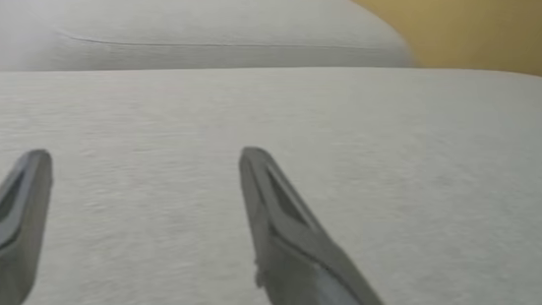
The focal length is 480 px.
Does the gap between the lens and point <294, 222> exceed 5.8 centimeters? Yes or no? -> yes
Does the gap between the lens and point <447, 249> exceed 60 centimeters? Yes or no? -> no
Does the gap between the lens and point <330, 275> exceed 5.5 centimeters? Yes or no? -> yes
Does the gap between the lens and point <488, 58> exceed 40 centimeters? Yes or no? -> yes
Does the gap between the lens and point <425, 300> exceed 9.8 centimeters? Yes or no? -> yes
Does the gap between the lens and point <316, 293> exceed 16 centimeters? Yes or no? -> no
In this picture, how far from the camera is point <34, 247>? Use cm. No need to be exact. -> The z-distance from the camera to point <34, 247> is 8 centimeters.
what's the real distance point <447, 249> to point <316, 293>
Use cm. No need to be exact. -> Point <447, 249> and point <316, 293> sit about 20 centimeters from each other.
